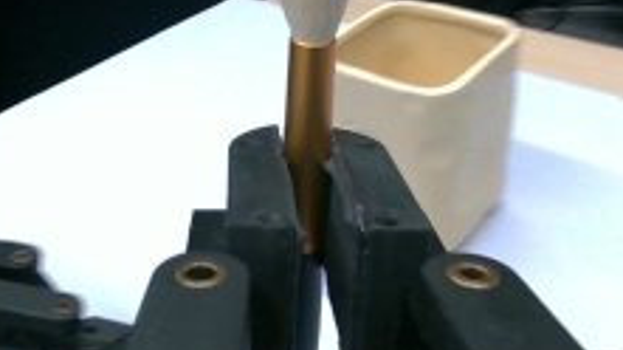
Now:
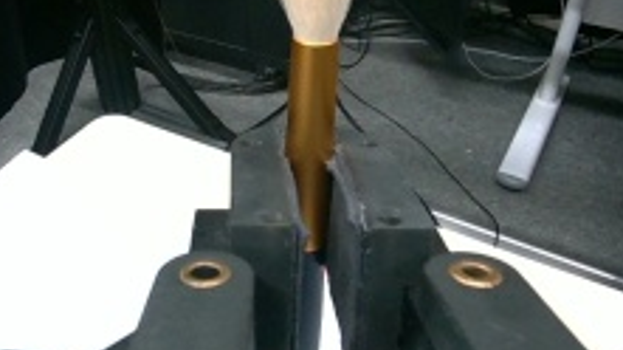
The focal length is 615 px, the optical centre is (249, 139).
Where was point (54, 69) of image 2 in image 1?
hidden
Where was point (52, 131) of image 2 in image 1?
hidden
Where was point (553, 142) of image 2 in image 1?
out of view
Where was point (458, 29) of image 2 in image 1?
out of view
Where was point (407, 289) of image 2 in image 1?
on the gripper
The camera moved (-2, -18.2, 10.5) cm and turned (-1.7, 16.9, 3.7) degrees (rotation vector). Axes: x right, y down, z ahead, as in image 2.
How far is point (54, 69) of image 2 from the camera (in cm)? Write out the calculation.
Match in image 1: hidden, so can't triangulate
Depth by eye ≈ 186.6 cm
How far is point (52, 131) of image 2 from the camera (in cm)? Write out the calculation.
Match in image 1: hidden, so can't triangulate
Depth by eye ≈ 146.9 cm
